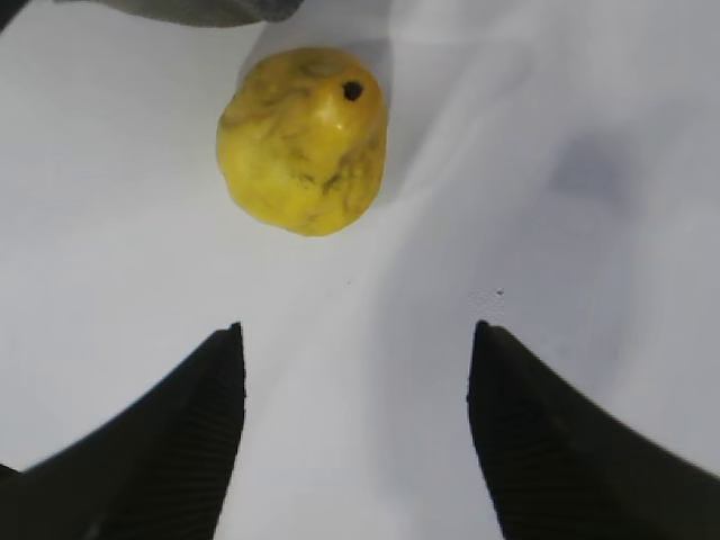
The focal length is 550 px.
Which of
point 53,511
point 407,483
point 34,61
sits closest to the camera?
point 53,511

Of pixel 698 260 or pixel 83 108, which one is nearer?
pixel 83 108

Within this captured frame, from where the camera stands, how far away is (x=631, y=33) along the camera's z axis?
0.267 meters

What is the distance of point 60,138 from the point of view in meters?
0.238

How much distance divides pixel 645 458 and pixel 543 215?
216 millimetres

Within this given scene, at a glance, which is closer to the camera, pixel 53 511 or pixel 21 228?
pixel 53 511

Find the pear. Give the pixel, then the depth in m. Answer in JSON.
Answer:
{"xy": [302, 141], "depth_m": 0.181}

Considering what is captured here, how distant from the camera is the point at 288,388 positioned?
0.273m

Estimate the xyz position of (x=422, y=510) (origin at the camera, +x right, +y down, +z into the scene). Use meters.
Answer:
(0.032, 0.139, 0.296)

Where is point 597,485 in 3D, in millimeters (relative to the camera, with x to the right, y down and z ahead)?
(28, 28, 66)

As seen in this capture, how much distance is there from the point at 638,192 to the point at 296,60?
0.613 feet

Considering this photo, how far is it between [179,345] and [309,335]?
6.1 cm

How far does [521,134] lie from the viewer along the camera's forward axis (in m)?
0.267

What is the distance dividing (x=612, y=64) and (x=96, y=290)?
264 mm

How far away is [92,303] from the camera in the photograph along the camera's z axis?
0.251m

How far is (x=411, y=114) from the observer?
259 millimetres

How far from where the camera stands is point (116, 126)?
0.240m

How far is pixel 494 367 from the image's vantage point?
0.103 meters
